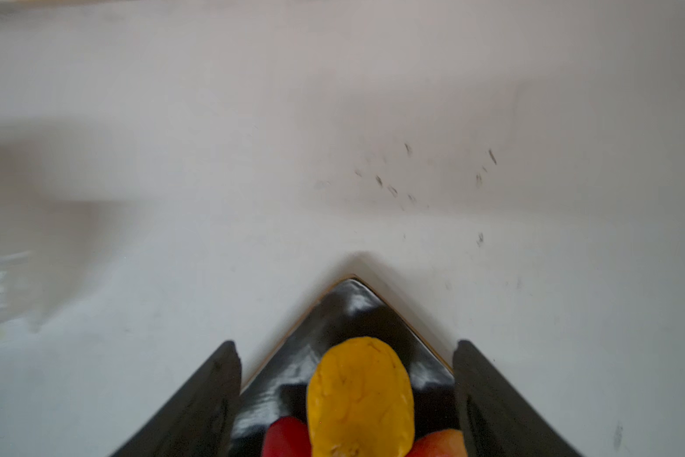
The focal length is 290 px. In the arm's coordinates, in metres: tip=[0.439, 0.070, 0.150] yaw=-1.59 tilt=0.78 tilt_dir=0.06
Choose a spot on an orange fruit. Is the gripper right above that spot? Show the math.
Orange fruit: pixel (359, 393)
Going straight down, the gripper lands at: (354, 321)
Gap right in the picture ≈ 0.004 m
Gap up in the picture ≈ -0.029 m
Picture right, in the arm's axes = (cos(yaw), sin(yaw)) = (cos(-1.59), sin(-1.59)) = (-0.019, -1.000)
Picture up, in the arm's axes = (-sin(yaw), cos(yaw)) = (1.000, -0.019)
Move = gap right × picture right + gap up × picture up = 0.004 × (-0.019, -1.000) + (-0.029) × (1.000, -0.019) = (-0.029, -0.003) m
Goal = tip + move = (0.439, 0.070) + (-0.029, -0.003) = (0.410, 0.067) m
Length of the move = √((-0.029)² + (-0.003)²) = 0.029 m
Lined up (within 0.02 m)? 0.029 ≥ 0.02, so no
